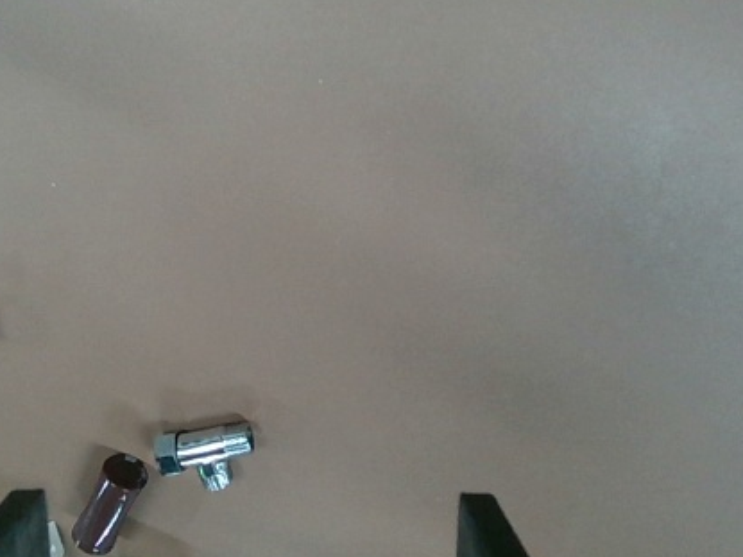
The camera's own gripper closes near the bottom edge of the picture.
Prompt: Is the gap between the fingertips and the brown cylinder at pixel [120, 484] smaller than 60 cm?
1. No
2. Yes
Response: 2.

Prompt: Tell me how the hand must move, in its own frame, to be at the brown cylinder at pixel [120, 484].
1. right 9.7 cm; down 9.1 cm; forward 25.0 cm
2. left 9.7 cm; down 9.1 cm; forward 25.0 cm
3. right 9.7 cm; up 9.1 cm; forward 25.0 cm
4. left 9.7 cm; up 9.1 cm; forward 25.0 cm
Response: 2.

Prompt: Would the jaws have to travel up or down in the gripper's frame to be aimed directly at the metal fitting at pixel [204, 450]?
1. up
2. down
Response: 2.

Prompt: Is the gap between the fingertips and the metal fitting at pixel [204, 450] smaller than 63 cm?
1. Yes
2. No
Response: 1.

